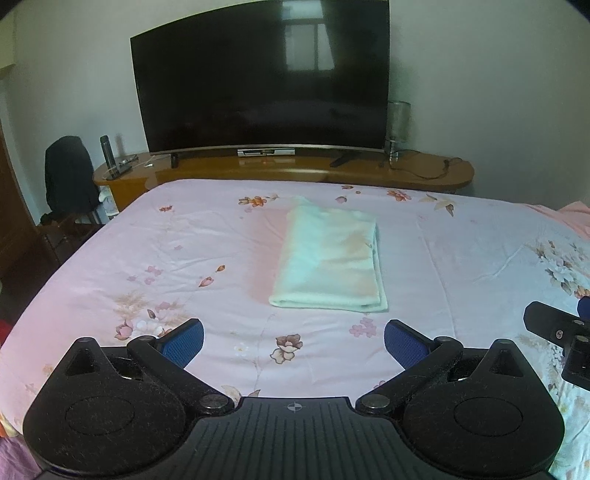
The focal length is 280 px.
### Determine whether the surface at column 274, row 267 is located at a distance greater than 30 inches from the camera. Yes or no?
No.

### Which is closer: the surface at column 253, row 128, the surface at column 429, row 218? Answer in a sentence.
Pretty sure it's the surface at column 429, row 218.

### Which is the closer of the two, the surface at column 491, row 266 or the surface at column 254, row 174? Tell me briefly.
the surface at column 491, row 266

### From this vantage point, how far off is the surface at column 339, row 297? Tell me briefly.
16.9 inches.

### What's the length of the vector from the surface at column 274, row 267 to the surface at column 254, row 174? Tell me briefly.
Straight line: 29.3 inches.

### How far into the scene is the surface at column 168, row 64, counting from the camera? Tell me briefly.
Approximately 37.4 inches.

